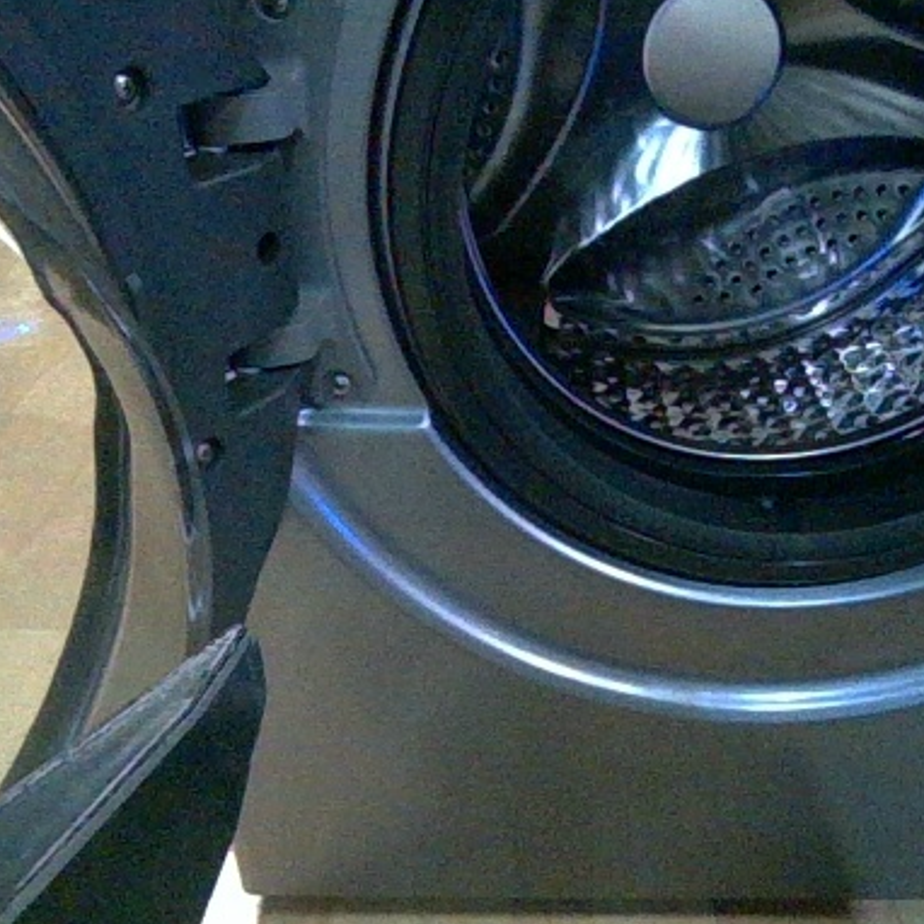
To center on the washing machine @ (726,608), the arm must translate right.
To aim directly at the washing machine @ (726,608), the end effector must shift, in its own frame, down.
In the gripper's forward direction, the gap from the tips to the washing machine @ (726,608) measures 32.1 cm.
